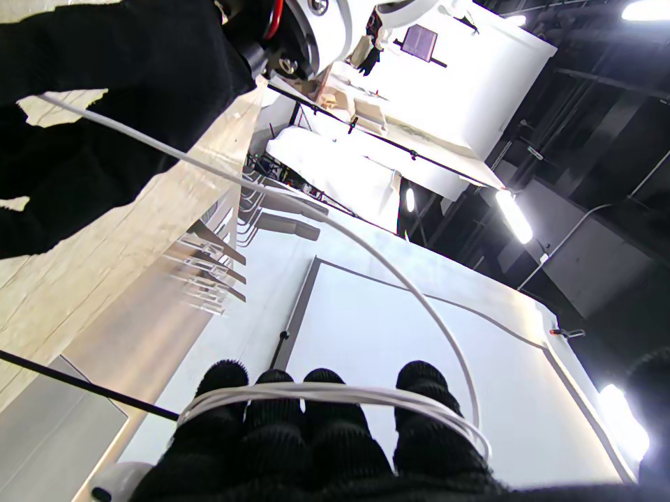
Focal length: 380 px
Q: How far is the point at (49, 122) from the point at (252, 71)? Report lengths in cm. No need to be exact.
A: 23 cm
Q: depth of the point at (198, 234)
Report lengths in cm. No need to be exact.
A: 97 cm
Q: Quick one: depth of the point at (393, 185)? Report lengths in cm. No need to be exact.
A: 554 cm
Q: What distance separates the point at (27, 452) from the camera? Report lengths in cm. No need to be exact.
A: 45 cm
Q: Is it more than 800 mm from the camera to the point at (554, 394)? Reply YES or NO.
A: YES
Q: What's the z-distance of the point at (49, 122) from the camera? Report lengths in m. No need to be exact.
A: 0.32 m
